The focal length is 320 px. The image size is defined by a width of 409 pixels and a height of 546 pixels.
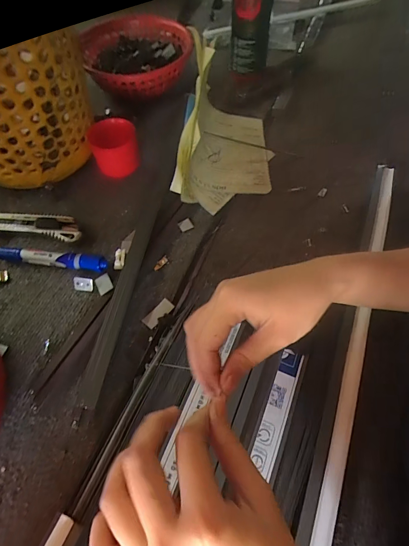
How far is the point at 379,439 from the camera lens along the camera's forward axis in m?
0.30

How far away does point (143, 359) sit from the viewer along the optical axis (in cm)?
33.7

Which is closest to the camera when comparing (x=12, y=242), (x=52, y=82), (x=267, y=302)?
(x=267, y=302)

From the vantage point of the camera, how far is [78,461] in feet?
0.95

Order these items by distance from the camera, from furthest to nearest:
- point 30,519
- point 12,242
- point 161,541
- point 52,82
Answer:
point 12,242 > point 52,82 > point 30,519 > point 161,541

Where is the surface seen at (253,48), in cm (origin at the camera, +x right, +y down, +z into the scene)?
(7.4, -34.0, 49.1)

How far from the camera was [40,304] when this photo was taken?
0.37 meters

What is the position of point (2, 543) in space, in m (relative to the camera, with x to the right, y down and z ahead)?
(-0.163, 0.218, 0.261)

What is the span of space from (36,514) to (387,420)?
1.053 ft

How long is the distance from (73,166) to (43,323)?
0.21 meters

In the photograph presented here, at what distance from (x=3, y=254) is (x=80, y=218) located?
0.10 metres

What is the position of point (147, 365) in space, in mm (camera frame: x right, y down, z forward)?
(-59, 96, 337)

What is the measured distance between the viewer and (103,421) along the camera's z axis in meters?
0.30

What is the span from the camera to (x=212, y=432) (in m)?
0.20

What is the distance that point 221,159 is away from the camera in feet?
1.52

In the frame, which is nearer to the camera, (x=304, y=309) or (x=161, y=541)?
(x=161, y=541)

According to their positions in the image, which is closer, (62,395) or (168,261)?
(62,395)

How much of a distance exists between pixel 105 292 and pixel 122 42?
42.6cm

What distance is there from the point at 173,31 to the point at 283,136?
0.802 ft

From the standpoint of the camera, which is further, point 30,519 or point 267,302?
point 30,519

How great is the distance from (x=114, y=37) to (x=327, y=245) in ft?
1.56

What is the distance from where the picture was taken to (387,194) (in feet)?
1.42

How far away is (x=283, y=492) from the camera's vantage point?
26.2 centimetres
